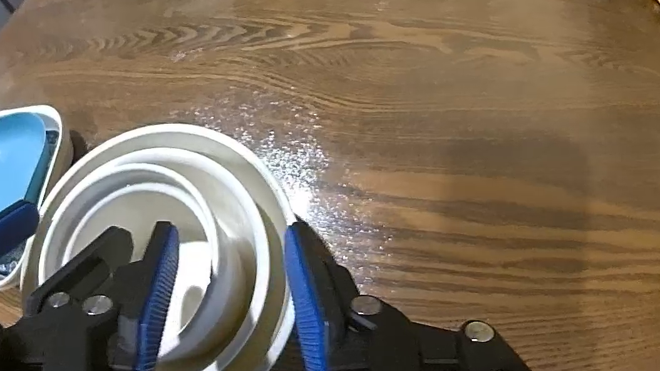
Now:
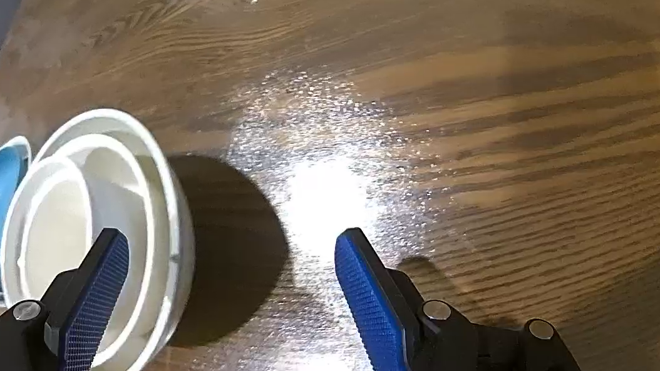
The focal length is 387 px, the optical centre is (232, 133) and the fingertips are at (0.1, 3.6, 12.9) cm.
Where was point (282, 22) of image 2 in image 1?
[373, 99]
